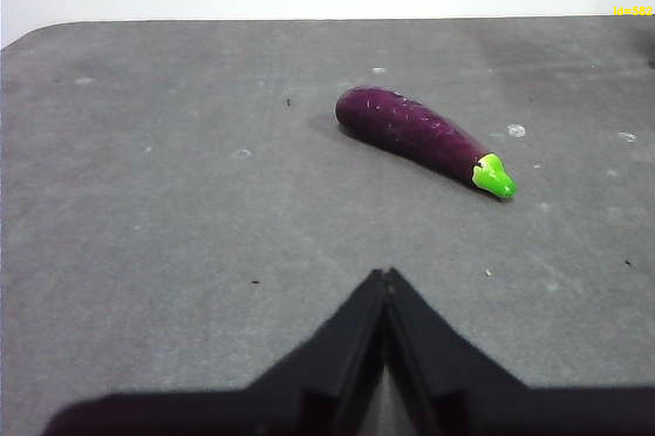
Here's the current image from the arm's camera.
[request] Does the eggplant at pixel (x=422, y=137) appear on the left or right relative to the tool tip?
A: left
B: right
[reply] B
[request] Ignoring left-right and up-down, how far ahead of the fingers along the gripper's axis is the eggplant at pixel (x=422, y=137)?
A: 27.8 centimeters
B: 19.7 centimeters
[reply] A
